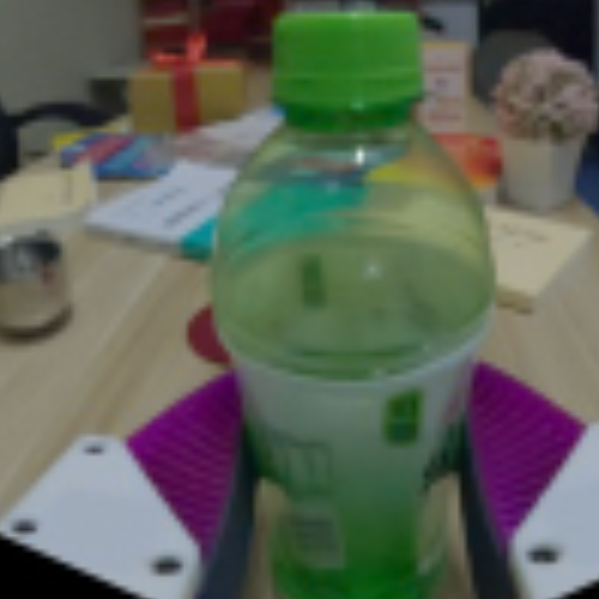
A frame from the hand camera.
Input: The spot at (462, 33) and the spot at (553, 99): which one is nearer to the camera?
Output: the spot at (553, 99)
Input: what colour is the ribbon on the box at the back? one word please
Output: red
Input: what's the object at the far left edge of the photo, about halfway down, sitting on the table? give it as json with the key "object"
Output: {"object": "small metal cup"}
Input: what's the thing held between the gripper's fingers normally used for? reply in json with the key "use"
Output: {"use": "holding drinks"}
